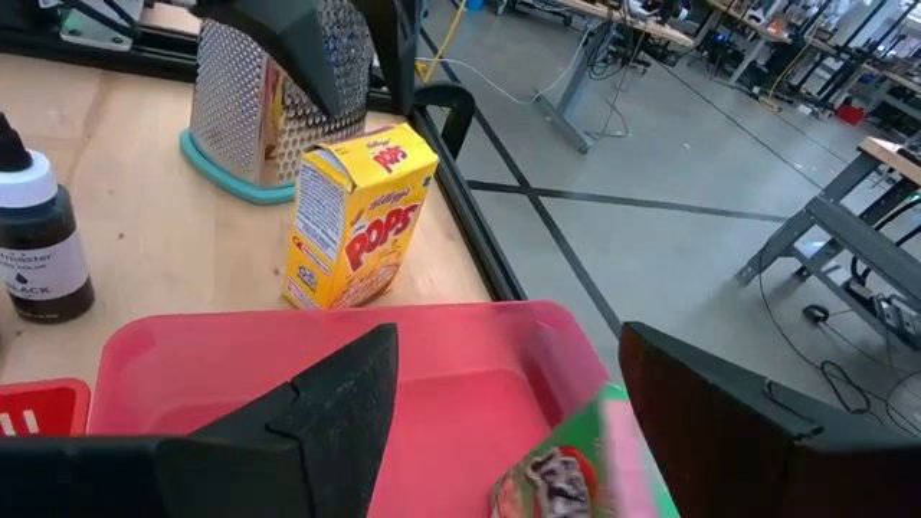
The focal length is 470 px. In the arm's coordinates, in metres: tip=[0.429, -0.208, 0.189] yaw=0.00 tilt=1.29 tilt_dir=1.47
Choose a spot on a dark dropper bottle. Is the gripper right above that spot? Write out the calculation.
Dark dropper bottle: at (43, 261)
Spot straight below the gripper: below the picture
Offset right in the picture ≈ -0.185 m
Offset up in the picture ≈ 0.106 m
Picture right, in the arm's axes = (cos(yaw), sin(yaw)) = (cos(0.00), sin(0.00)) = (1.000, 0.000)
Picture up, in the arm's axes = (-sin(yaw), cos(yaw)) = (0.000, 1.000)
Move = offset right * picture right + offset up * picture up = -0.185 * (1.000, 0.000) + 0.106 * (0.000, 1.000) = (-0.185, 0.106) m
New position = tip + move = (0.429, -0.208) + (-0.185, 0.106) = (0.244, -0.102) m
Length of the move = sqrt((-0.185)^2 + 0.106^2) = 0.213 m
Lined up (within 0.02 m)? 0.213 >= 0.02, so no
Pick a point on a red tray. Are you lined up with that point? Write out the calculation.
Red tray: at (500, 366)
Spot straight below the gripper: below the picture
Offset right in the picture ≈ 0.079 m
Offset up in the picture ≈ 0.147 m
Picture right, in the arm's axes = (cos(yaw), sin(yaw)) = (cos(0.00), sin(0.00)) = (1.000, 0.000)
Picture up, in the arm's axes = (-sin(yaw), cos(yaw)) = (0.000, 1.000)
Move = offset right * picture right + offset up * picture up = 0.079 * (1.000, 0.000) + 0.147 * (0.000, 1.000) = (0.079, 0.147) m
New position = tip + move = (0.429, -0.208) + (0.079, 0.147) = (0.508, -0.061) m
Length of the move = sqrt(0.079^2 + 0.147^2) = 0.167 m
Lined up (within 0.02 m)? 0.167 >= 0.02, so no
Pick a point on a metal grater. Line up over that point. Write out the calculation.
Metal grater: at (256, 120)
Spot straight below the gripper: below the picture
Offset right in the picture ≈ -0.139 m
Offset up in the picture ≈ 0.264 m
Picture right, in the arm's axes = (cos(yaw), sin(yaw)) = (cos(0.00), sin(0.00)) = (1.000, 0.000)
Picture up, in the arm's axes = (-sin(yaw), cos(yaw)) = (0.000, 1.000)
Move = offset right * picture right + offset up * picture up = -0.139 * (1.000, 0.000) + 0.264 * (0.000, 1.000) = (-0.139, 0.264) m
New position = tip + move = (0.429, -0.208) + (-0.139, 0.264) = (0.290, 0.056) m
Length of the move = sqrt((-0.139)^2 + 0.264^2) = 0.298 m
Already lined up (within 0.02 m)? 0.298 >= 0.02, so no
